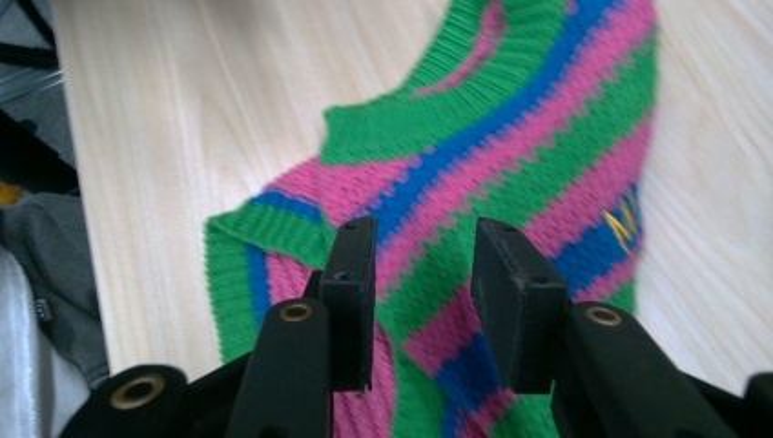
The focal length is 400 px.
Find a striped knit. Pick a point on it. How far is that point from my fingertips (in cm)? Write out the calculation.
Where the fingertips would meet: at (417, 249), depth ≈ 11.2 cm
Striped knit: at (505, 137), depth ≈ 14.8 cm
Forward = object depth − fingertip depth = 14.8 − 11.2 = 3.6 cm
Right of the fingertips ≈ 3.6 cm
Down from the fingertips ≈ -3.9 cm
Straight-line distance = √(forward² + right² + down²) = √(3.6² + 3.6² + (-3.9)²) = 6.4 cm
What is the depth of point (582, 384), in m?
0.06
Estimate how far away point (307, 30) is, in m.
0.19
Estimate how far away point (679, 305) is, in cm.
13.3
